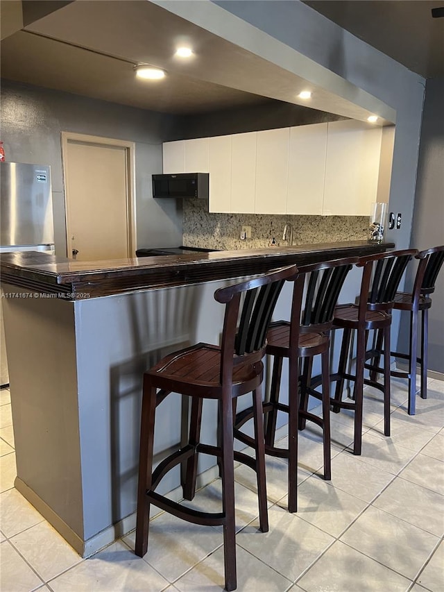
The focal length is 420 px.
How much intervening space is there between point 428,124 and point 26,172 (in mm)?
3249

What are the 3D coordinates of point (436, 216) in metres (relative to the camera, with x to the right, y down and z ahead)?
(1.80, -0.67, 3.54)

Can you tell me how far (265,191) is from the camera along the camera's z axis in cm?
392

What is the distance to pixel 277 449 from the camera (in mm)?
2041

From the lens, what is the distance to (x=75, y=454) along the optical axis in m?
1.68

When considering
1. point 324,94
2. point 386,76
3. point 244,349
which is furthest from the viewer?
point 386,76

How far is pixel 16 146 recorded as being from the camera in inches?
143

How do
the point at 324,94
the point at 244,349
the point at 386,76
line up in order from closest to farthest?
1. the point at 244,349
2. the point at 324,94
3. the point at 386,76

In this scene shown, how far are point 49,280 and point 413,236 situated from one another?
3.20 m

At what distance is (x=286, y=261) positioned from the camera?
2.36m

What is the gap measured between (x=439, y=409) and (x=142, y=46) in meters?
3.03

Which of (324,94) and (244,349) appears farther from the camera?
(324,94)

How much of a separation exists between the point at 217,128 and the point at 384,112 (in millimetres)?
2072

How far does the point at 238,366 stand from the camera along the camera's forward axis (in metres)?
1.58

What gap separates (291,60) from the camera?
1996mm

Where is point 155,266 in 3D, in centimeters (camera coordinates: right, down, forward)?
(-27, -12, 173)

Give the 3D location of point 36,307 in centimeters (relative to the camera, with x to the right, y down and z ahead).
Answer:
(-76, 5, 173)

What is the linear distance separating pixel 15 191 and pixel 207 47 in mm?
2156

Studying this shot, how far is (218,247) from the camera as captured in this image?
15.8 feet

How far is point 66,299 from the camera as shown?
60.1 inches

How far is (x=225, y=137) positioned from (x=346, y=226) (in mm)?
1485

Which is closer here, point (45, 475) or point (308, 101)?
point (45, 475)

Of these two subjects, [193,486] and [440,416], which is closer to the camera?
[193,486]
